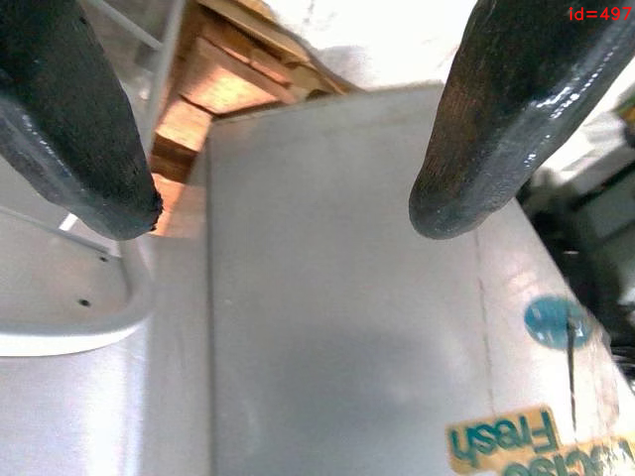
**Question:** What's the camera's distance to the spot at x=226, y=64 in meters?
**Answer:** ~0.680 m.

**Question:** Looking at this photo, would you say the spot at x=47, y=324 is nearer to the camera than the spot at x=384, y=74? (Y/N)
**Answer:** Y.

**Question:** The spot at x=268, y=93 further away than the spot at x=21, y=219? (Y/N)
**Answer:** Y.

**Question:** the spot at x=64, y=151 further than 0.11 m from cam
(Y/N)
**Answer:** N.

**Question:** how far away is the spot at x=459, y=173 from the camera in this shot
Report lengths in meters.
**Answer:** ~0.072 m.

